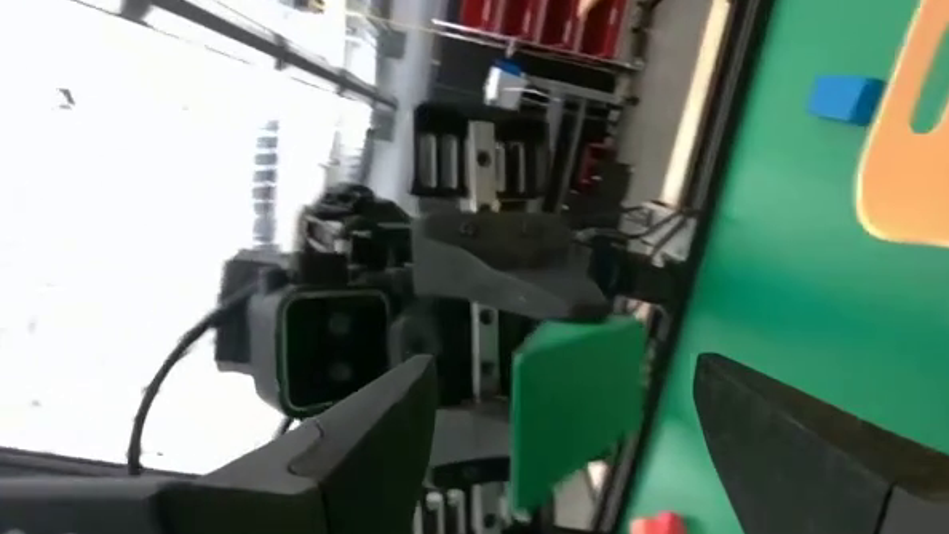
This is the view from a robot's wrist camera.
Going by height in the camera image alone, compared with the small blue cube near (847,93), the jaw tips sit lower.
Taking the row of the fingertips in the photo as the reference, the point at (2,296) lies above it.
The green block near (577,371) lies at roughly 4.4 in from the camera.
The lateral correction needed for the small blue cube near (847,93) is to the right.
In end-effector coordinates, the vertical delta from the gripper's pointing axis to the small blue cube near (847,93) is 2.2 in up.
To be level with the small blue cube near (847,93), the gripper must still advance 11.1 in.
